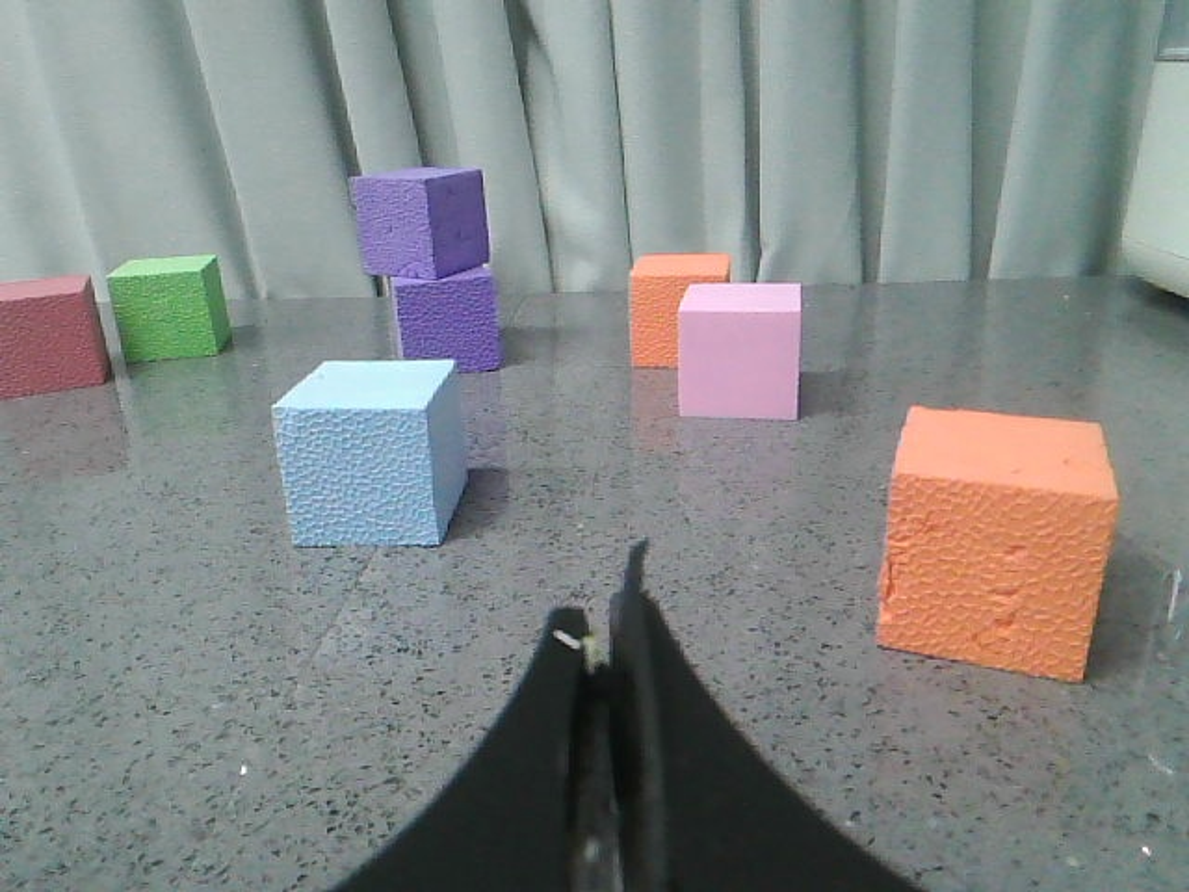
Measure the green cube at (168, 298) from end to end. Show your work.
Real size: about 6.7 cm
Edges: (165, 258), (173, 357)
Apparent size = sqrt((173 - 165)^2 + (357 - 258)^2) = 99 px
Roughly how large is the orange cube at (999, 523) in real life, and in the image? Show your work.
Real size: about 8.0 cm
Edges: (975, 662), (1018, 417)
Apparent size = sqrt((1018 - 975)^2 + (662 - 417)^2) = 249 px
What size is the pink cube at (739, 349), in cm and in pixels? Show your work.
Real size: about 7.3 cm
Edges: (739, 285), (739, 417)
Apparent size = 417 - 285 = 132 px
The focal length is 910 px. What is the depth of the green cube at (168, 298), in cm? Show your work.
Distance from the camera = focal length * real size / apparent size = 910 * 6.7 / 99 = 61.6 cm
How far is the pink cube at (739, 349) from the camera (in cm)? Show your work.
Distance from the camera = focal length * real size / apparent size = 910 * 7.3 / 132 = 50.3 cm
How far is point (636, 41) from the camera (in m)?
0.692
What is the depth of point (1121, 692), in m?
0.265
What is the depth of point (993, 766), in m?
0.240
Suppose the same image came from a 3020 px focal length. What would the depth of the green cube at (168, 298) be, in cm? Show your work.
Distance from the camera = focal length * real size / apparent size = 3020 * 6.7 / 99 = 204.4 cm
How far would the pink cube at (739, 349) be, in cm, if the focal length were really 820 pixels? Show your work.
Distance from the camera = focal length * real size / apparent size = 820 * 7.3 / 132 = 45.3 cm
